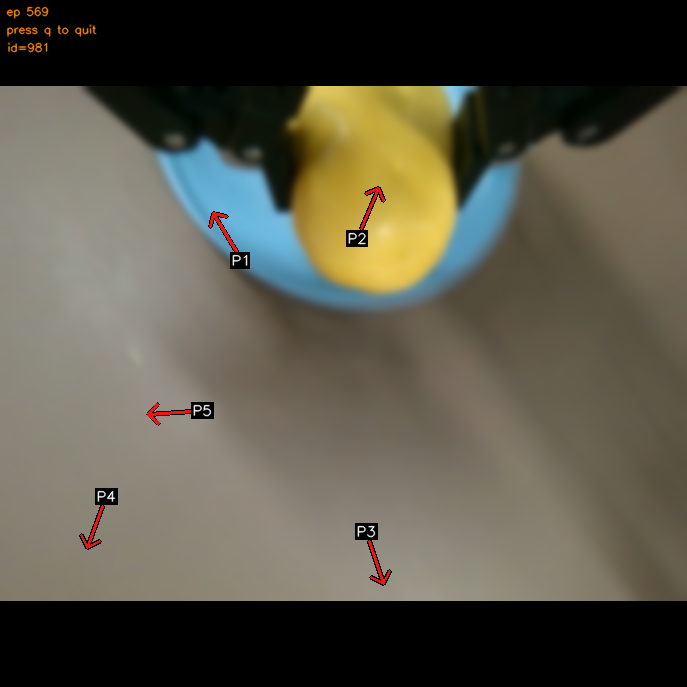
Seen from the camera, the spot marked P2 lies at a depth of 4.9 inches.
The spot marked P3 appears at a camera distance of 9.1 inches.
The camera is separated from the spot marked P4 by 7.7 inches.
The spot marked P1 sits 8.4 inches from the camera.
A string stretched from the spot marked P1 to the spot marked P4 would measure 6.9 inches.
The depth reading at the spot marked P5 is 8.1 inches.
